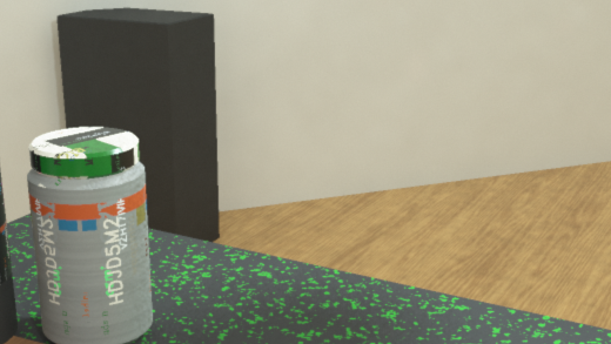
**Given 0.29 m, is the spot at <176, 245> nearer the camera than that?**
no

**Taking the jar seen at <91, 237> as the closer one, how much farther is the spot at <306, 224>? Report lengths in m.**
2.479 m

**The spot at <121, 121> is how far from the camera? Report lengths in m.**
2.614 m

